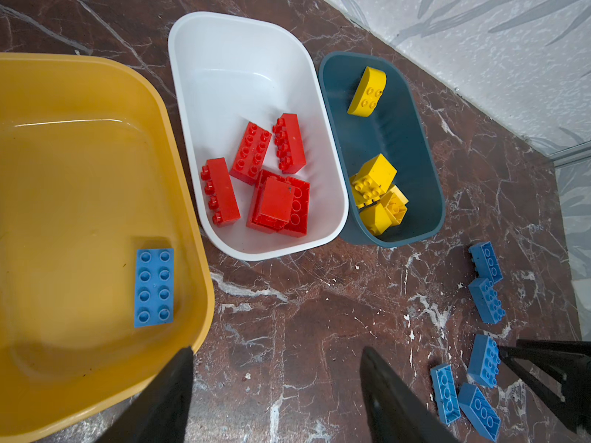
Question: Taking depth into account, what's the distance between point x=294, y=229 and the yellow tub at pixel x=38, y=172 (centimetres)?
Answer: 25.3 cm

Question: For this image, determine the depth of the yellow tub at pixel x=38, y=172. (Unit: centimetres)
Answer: 20.6 cm

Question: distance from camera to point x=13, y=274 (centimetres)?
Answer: 18.6 cm

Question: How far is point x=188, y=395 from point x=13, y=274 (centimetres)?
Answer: 21.9 cm

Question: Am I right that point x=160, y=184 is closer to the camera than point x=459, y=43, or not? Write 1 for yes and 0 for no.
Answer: 1

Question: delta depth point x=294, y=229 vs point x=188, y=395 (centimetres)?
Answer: 21.4 cm

